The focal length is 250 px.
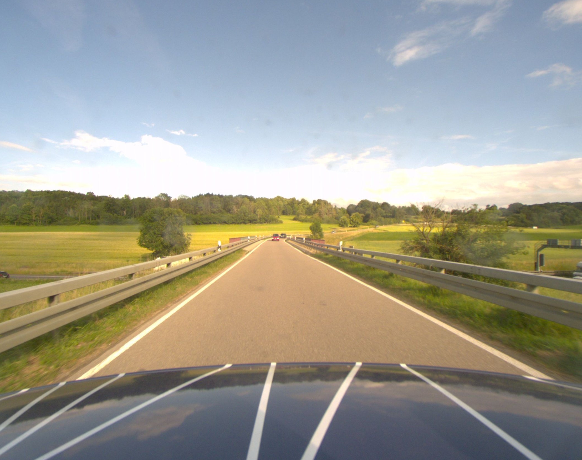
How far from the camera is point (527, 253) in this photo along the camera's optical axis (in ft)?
55.5

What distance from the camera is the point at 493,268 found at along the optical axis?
55.7 ft

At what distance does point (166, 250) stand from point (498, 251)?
55.6 metres

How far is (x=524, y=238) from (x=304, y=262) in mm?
14276

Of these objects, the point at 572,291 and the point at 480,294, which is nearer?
the point at 480,294

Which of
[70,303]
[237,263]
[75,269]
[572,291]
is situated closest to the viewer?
[70,303]

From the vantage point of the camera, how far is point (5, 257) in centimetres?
6152

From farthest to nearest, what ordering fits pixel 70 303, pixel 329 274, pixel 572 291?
1. pixel 572 291
2. pixel 329 274
3. pixel 70 303

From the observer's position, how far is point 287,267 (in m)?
16.2

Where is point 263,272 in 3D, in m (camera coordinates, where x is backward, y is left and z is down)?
(-11.12, 1.30, 1.90)

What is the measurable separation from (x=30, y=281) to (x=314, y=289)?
150ft

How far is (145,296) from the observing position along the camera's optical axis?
208 inches

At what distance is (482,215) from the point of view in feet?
60.7

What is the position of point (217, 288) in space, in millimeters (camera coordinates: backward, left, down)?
(-7827, 2362, 1874)

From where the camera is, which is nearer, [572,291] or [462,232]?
[462,232]

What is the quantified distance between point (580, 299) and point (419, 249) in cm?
2192

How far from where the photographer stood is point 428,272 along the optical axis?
61.4 ft

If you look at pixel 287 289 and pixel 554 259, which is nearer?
pixel 287 289

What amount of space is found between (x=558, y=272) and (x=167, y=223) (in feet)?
260

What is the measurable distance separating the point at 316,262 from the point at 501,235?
1208cm

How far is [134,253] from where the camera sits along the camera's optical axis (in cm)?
7202

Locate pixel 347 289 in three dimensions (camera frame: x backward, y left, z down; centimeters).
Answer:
(-940, -201, 221)

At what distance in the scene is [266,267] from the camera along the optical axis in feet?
42.3
